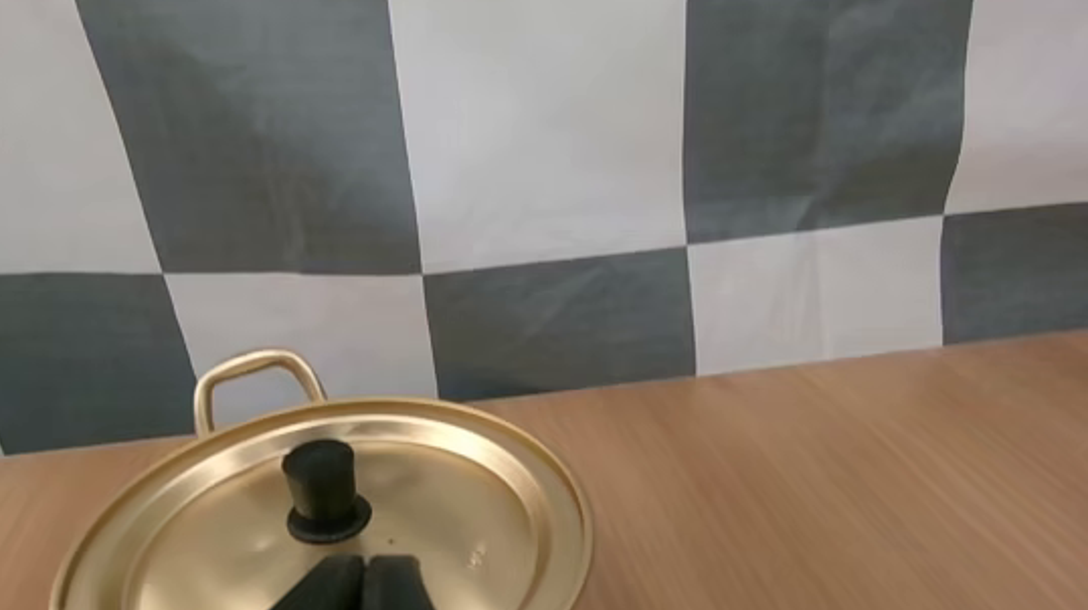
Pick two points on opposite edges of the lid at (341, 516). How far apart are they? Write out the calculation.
True size ≈ 16.9 cm
Opposite edges: (80, 544), (581, 492)
Size in pixels = √((581 − 80)² + (544 − 492)²) = 504 px
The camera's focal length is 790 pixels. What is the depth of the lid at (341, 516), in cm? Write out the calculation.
Depth = focal length × true size / size in pixels = 790 × 16.9 / 504 = 26.5 cm
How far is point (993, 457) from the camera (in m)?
0.38
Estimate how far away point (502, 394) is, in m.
0.47
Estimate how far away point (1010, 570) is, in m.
0.31
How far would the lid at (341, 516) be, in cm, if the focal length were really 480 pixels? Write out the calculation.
Depth = focal length × true size / size in pixels = 480 × 16.9 / 504 = 16.1 cm
